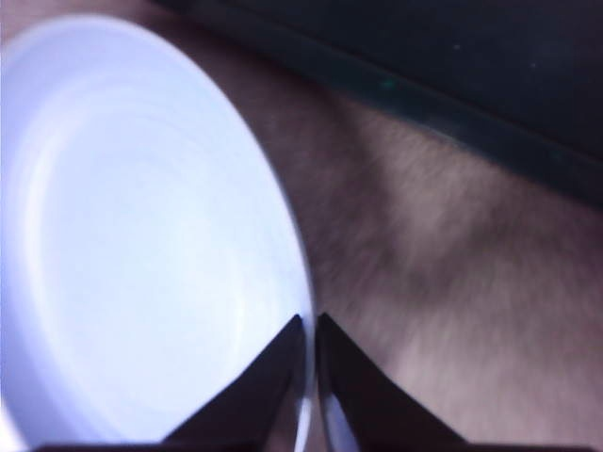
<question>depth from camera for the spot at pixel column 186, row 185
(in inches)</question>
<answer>approx. 6.1 inches</answer>
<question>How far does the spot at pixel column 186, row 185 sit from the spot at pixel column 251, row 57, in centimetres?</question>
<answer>approx. 5.1 centimetres</answer>
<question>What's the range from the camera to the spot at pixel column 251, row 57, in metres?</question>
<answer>approx. 0.151 metres</answer>
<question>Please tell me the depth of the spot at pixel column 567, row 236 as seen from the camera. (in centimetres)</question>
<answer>approx. 11.3 centimetres</answer>
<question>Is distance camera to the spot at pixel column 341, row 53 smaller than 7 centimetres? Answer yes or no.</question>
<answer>no</answer>
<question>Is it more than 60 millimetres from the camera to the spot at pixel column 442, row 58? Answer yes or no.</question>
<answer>yes</answer>
